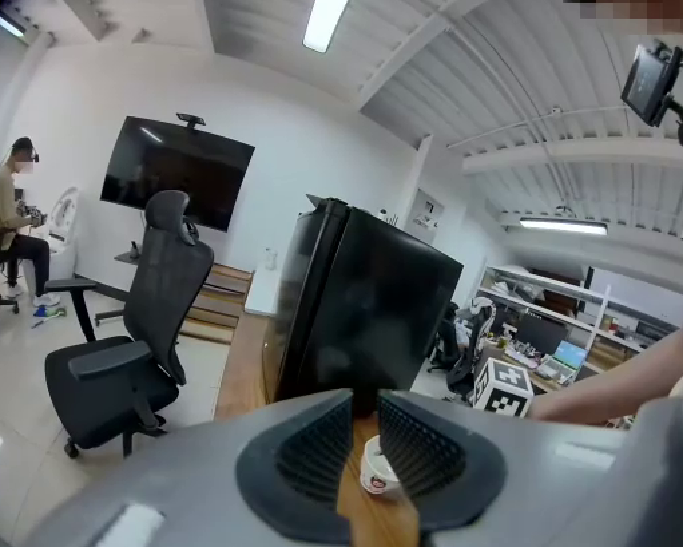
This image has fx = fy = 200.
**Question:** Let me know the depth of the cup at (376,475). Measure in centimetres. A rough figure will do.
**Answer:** 23

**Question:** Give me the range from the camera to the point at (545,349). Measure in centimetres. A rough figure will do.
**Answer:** 154

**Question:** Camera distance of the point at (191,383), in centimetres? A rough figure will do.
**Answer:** 108

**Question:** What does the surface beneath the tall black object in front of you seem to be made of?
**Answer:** It seems to be made of wood.

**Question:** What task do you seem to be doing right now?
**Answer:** Reaching for a small white cup

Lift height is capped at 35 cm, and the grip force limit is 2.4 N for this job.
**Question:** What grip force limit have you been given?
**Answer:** 2.4 N

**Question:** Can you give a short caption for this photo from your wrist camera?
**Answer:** Robot gripper in a bright office workspace

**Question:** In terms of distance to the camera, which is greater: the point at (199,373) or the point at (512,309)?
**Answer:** point at (512,309)

